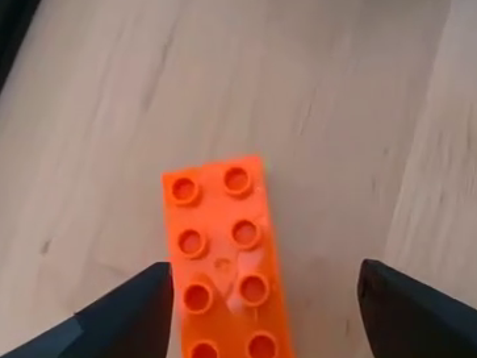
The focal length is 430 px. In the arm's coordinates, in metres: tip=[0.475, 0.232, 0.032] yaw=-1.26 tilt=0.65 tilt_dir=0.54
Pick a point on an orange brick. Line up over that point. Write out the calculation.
Orange brick: at (226, 274)
Going straight down, the gripper lands at: (268, 290)
Error right in the picture ≈ -0.011 m
Error up in the picture ≈ 0.004 m
Picture right, in the arm's axes = (cos(yaw), sin(yaw)) = (cos(-1.26), sin(-1.26)) = (0.306, -0.952)
Picture up, in the arm's axes = (-sin(yaw), cos(yaw)) = (0.952, 0.306)
Move = error right * picture right + error up * picture up = -0.011 * (0.306, -0.952) + 0.004 * (0.952, 0.306) = (0.000, 0.012) m
Goal = tip + move = (0.475, 0.232) + (0.000, 0.012) = (0.475, 0.244) m
Length of the move = sqrt(0.000^2 + 0.012^2) = 0.012 m
Lined up before moving (within 0.02 m)? 0.012 < 0.02, so yes
